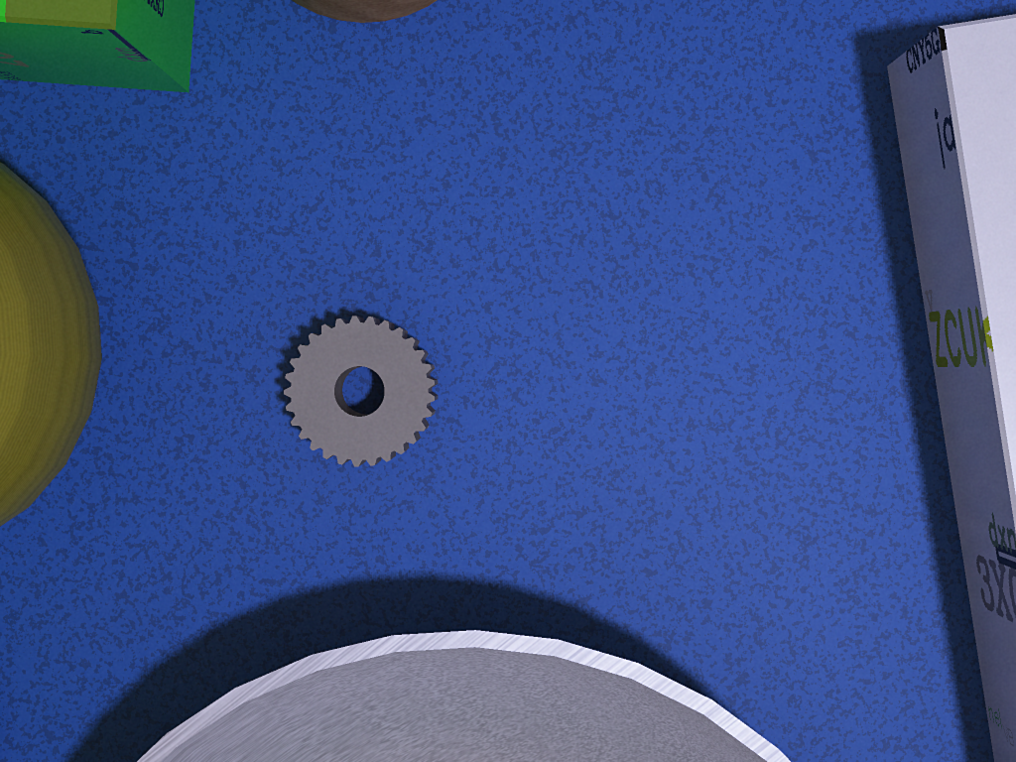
How far back from the lens is the gear @ (330,406), in centimeters? Reply in plain English.

It's 29 cm away.

For this image, determine the depth of point (200,633). Give it in centimeters. Reply in plain English.

Its depth is about 30 cm.

For the log: distance between point (1007,356) and the gear @ (330,406), in centimeters? Reply in plain English.

Around 13 cm.

Say whether point (1015,756) is located less than 58 cm from the camera that shot this.

yes

